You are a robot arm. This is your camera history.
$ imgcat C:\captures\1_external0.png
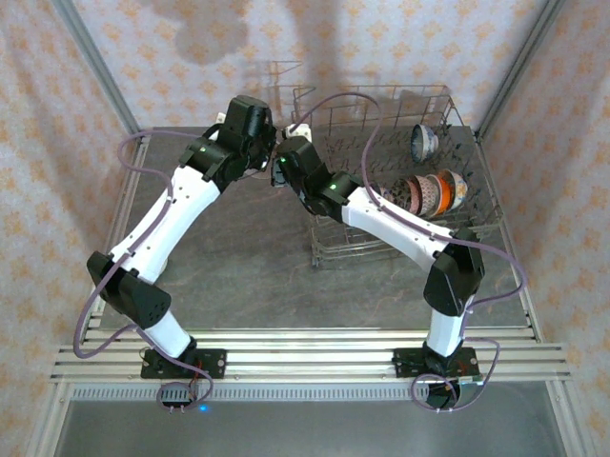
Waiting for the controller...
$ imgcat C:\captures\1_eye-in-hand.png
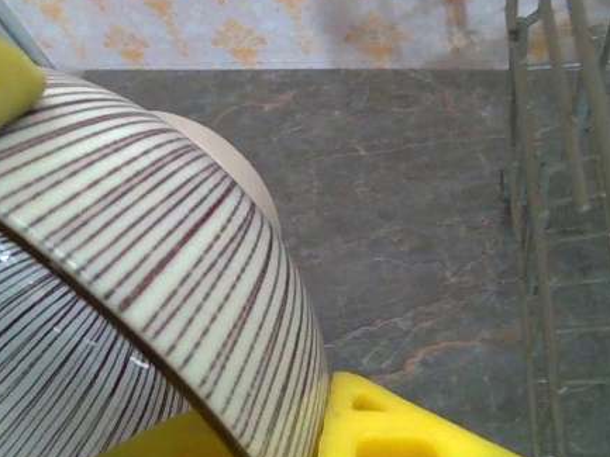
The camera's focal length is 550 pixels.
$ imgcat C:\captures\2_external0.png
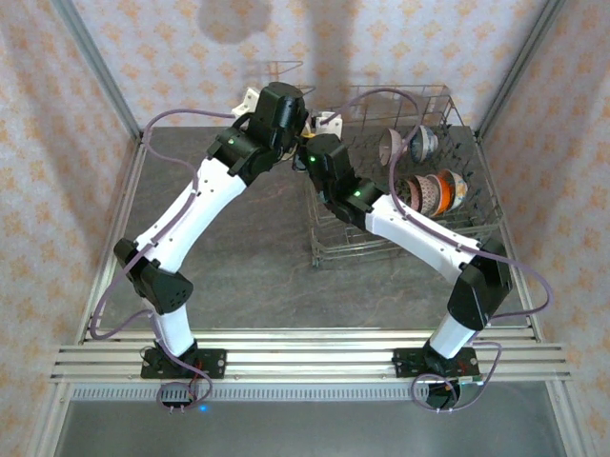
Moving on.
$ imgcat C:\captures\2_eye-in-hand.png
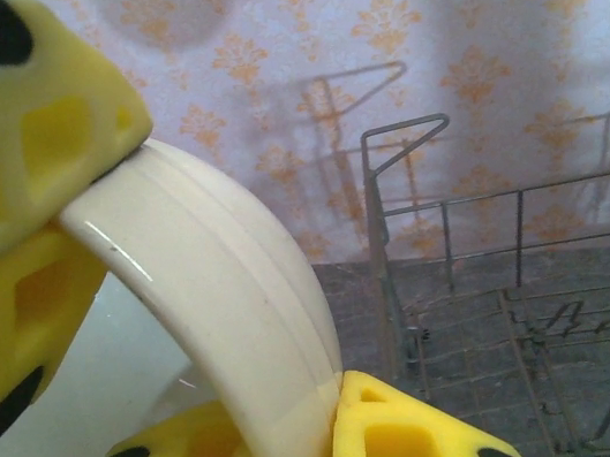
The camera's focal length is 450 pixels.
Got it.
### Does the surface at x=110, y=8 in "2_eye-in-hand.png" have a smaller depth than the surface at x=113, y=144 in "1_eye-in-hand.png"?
No

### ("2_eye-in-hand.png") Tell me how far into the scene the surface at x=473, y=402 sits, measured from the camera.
406 mm

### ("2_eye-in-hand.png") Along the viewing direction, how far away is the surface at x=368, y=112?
449 mm

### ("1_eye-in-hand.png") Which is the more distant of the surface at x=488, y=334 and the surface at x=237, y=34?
The surface at x=237, y=34

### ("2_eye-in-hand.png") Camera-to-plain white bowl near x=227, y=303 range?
61 mm

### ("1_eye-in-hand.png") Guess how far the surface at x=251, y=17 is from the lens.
517 mm

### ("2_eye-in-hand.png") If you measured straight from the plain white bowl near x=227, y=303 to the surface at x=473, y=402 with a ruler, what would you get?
410 mm

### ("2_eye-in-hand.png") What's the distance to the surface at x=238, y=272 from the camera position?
65 mm

